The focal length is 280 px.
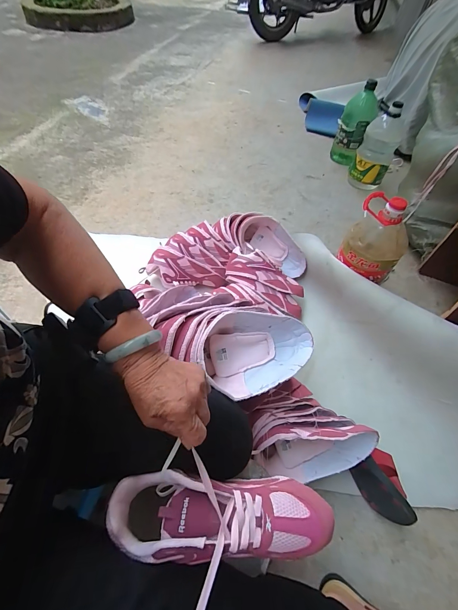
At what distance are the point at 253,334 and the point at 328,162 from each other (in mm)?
1275

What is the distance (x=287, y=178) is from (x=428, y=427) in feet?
3.617

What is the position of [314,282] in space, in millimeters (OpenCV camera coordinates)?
(268, -71, 884)

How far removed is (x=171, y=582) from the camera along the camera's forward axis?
0.951ft

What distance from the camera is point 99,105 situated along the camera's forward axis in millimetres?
1714

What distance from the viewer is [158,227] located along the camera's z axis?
112.3 cm

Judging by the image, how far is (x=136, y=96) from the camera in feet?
6.037

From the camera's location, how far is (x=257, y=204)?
1.233 m

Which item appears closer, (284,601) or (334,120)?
(284,601)

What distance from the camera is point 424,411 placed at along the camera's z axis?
717 mm

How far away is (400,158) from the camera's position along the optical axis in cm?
146.7

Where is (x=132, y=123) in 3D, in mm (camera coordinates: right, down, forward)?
(-555, -1042, 1612)

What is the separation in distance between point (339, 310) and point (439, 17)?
1.672 metres

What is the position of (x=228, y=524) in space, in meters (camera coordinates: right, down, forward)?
(-0.001, 0.246, 0.316)

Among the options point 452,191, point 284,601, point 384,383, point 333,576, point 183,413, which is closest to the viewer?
point 183,413

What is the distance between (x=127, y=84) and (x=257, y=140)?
3.711ft

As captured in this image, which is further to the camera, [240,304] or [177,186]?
[177,186]

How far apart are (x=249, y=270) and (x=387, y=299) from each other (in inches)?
14.81

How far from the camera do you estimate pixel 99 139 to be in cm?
149.4

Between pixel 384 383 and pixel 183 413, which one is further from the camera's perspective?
pixel 384 383

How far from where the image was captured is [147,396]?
0.281m

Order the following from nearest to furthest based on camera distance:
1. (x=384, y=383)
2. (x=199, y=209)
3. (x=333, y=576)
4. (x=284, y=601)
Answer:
1. (x=284, y=601)
2. (x=333, y=576)
3. (x=384, y=383)
4. (x=199, y=209)

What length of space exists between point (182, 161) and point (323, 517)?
1529mm
